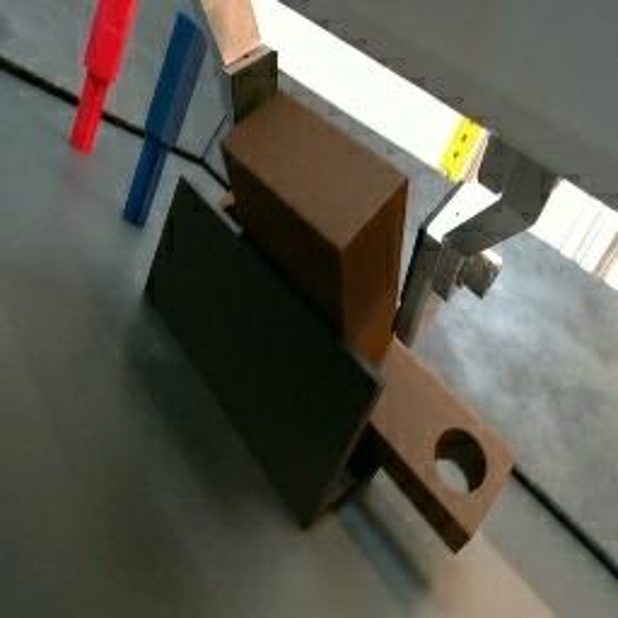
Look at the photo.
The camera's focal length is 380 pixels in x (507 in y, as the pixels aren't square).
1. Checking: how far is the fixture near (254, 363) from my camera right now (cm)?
14.7 cm
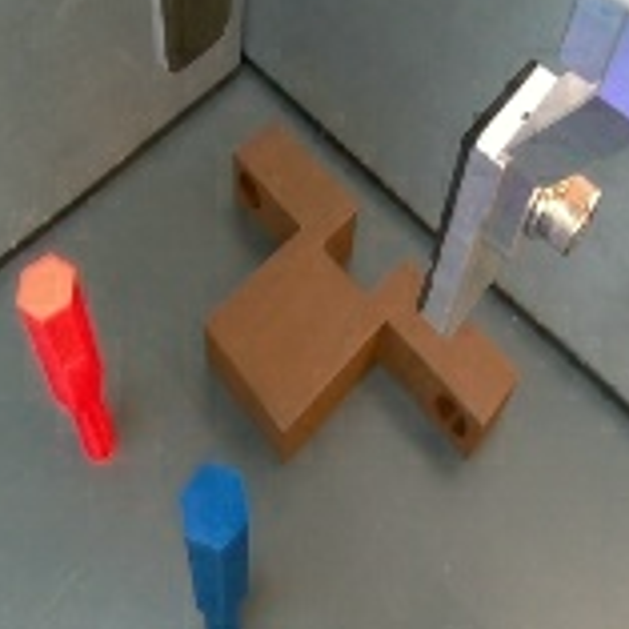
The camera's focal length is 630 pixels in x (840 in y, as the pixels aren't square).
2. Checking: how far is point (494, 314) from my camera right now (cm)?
36.0 cm
